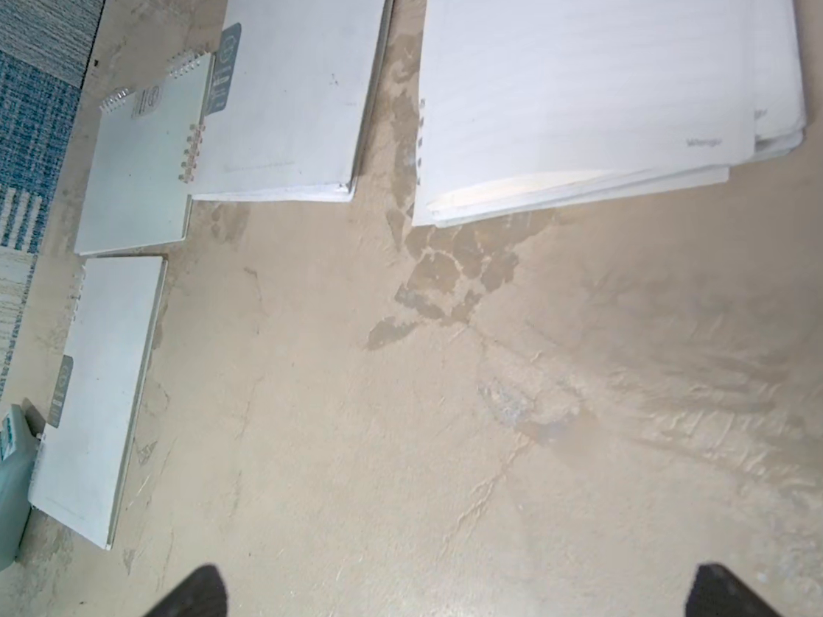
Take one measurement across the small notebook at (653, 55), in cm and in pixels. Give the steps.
Physical size ~ 17.0 cm
Opposite edges: (422, 55), (797, 55)
Size in pixels = 797 - 422 = 375 px
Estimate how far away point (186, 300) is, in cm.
38.1
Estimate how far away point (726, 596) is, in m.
0.086
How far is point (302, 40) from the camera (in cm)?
33.3
